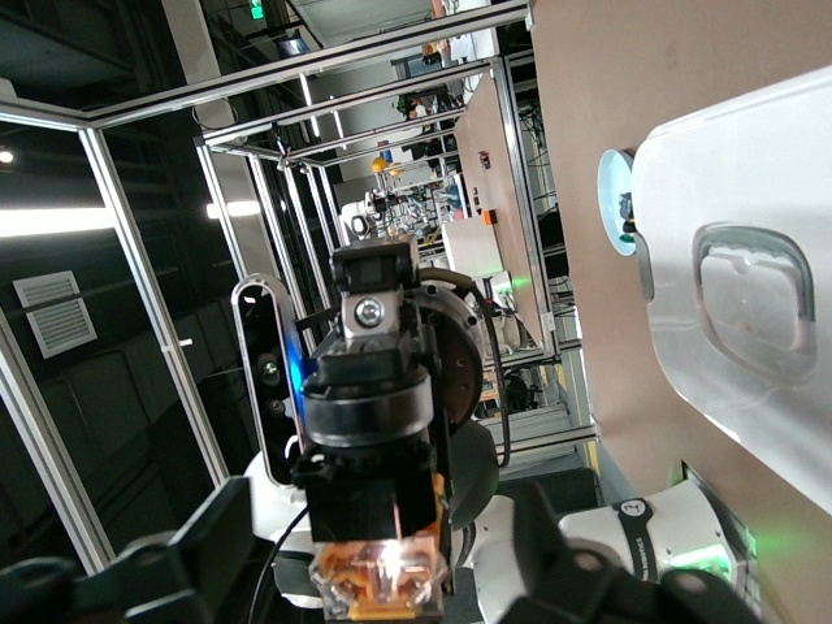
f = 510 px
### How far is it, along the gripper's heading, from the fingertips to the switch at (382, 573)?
About 2.1 cm.

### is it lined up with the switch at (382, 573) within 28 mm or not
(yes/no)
No.

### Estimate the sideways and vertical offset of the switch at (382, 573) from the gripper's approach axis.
0.3 cm to the left / 4.1 cm down.

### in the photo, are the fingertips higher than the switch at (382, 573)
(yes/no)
Yes.

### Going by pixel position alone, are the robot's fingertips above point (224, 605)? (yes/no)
Yes.

